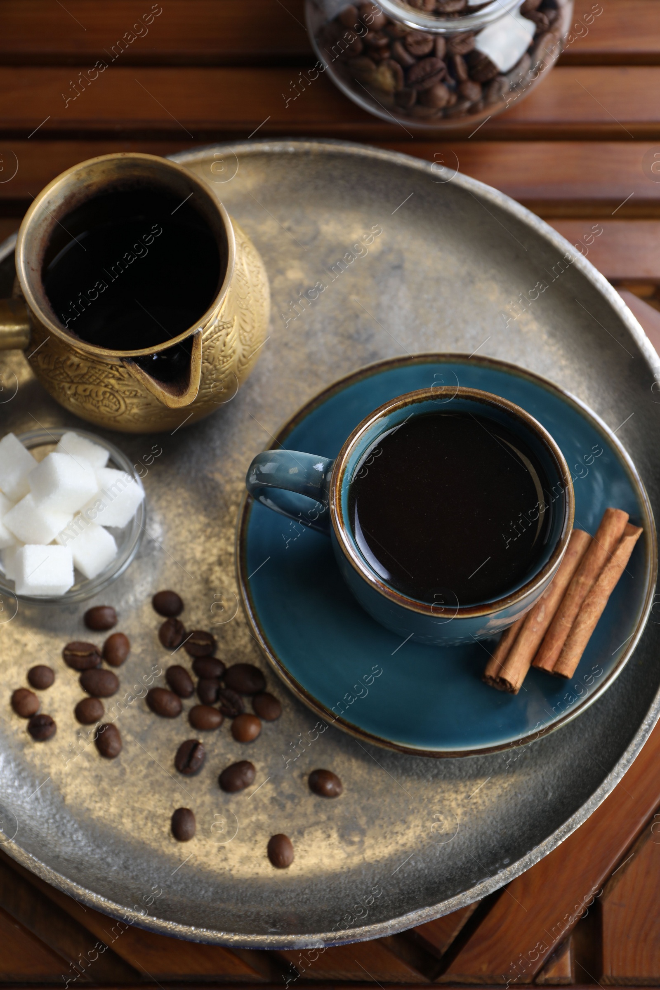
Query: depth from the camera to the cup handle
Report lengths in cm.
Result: 37.2 centimetres from the camera.
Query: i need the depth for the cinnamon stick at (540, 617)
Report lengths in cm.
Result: 41.4 centimetres.
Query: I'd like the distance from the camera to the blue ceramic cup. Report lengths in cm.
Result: The depth is 37.5 centimetres.
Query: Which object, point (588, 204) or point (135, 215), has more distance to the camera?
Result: I think point (588, 204).
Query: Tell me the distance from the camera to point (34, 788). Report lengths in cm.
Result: Roughly 42.8 centimetres from the viewpoint.
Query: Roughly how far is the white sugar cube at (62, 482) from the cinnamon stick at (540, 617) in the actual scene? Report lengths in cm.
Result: I'd say 17.4 centimetres.
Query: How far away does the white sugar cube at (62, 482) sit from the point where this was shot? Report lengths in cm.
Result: 42.0 centimetres.
